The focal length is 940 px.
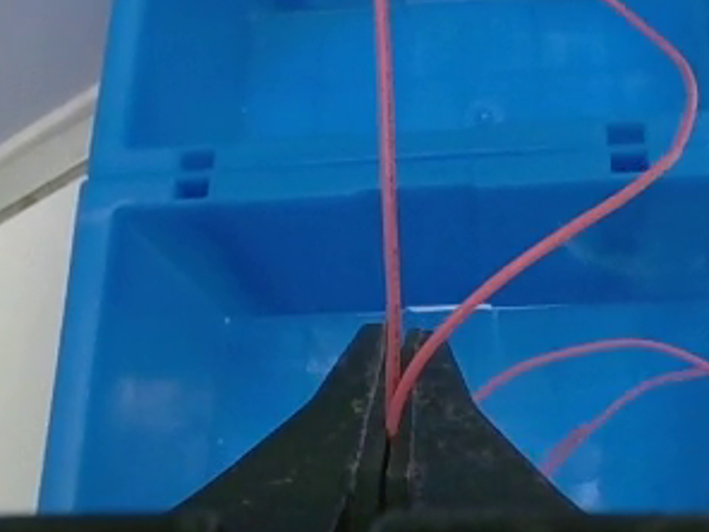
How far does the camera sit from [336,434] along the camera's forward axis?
9.8 cm

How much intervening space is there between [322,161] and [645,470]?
0.169 metres

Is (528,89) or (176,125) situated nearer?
(176,125)

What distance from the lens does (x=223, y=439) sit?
37.4 cm

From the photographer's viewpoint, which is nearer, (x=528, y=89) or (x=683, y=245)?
(x=683, y=245)

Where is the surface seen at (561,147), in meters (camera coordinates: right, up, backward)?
(0.063, 0.036, -0.279)

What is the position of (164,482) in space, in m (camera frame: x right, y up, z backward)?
(-0.063, -0.072, -0.323)

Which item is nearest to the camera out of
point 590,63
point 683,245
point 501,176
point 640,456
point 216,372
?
point 501,176

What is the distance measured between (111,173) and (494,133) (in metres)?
0.121

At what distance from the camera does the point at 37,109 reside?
461 mm

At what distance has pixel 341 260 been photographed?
333 mm

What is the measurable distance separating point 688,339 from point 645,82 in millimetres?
118

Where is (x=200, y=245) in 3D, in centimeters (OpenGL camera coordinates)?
(-5.1, 0.7, -32.2)

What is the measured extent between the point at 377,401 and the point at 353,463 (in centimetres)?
1.9

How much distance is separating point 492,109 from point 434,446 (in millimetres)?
332

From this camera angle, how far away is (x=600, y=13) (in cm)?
41.7

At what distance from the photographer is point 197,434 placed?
35.5 cm

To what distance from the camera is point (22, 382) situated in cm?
41.1

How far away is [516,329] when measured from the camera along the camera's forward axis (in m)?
0.371

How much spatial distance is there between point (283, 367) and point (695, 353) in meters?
0.163

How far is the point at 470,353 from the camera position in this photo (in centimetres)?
37.1

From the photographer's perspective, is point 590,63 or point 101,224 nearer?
point 101,224

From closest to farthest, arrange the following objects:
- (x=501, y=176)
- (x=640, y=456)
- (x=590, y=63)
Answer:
1. (x=501, y=176)
2. (x=640, y=456)
3. (x=590, y=63)
